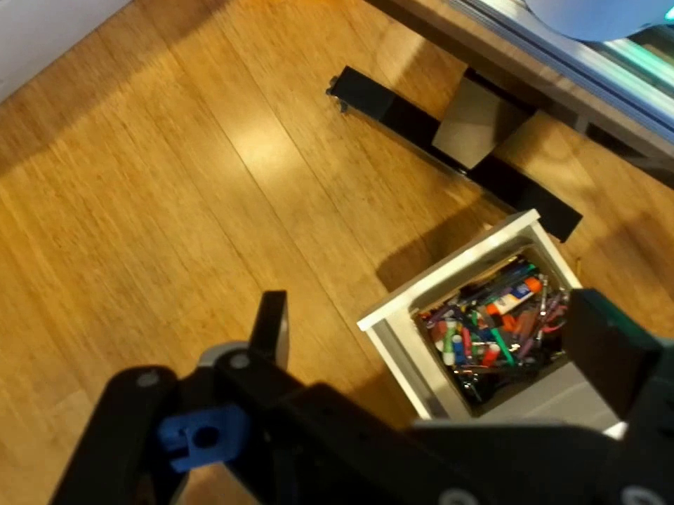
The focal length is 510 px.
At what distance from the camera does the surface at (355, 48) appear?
About 1.35 m.

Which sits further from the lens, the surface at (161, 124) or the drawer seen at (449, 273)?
The surface at (161, 124) is further away.

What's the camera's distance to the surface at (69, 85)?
About 1.43 m from the camera.

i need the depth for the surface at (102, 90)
Depth: 1.43 m.

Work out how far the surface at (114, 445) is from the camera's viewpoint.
Estimated at 0.09 m.

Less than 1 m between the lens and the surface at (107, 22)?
Nope.

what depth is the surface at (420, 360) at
I'd say 0.94 m.

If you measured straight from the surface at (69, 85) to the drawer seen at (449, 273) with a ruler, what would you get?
It comes to 1.21 m.

